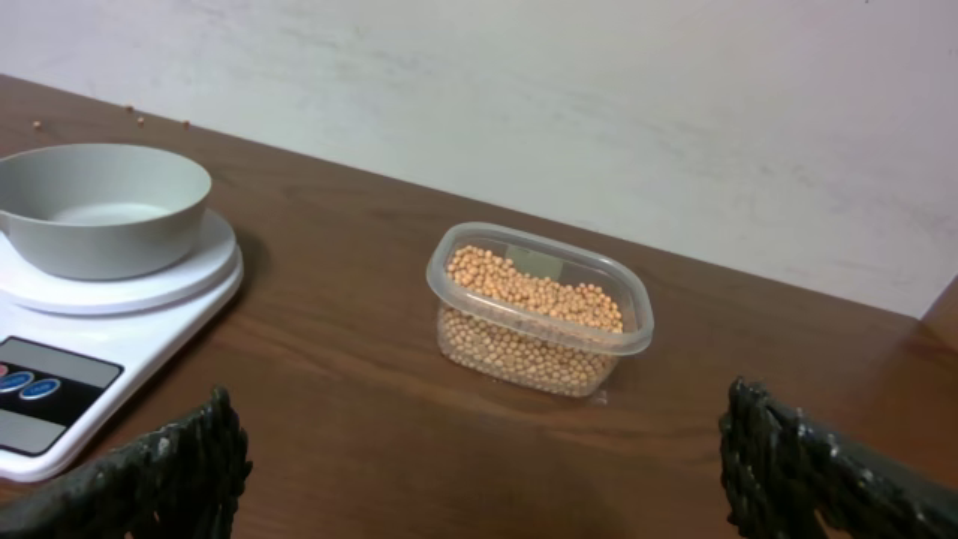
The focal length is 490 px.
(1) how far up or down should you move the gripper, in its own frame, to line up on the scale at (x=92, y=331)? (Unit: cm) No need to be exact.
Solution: 8 cm down
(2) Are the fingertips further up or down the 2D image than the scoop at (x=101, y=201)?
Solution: down
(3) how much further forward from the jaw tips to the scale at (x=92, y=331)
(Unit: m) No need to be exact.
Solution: approx. 0.16 m
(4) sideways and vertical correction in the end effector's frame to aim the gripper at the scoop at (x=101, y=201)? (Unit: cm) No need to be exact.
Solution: 27 cm to the left; 3 cm down
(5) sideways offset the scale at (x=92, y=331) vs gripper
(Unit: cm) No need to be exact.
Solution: 22 cm to the left
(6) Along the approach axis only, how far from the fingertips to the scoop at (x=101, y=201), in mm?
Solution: approx. 258 mm
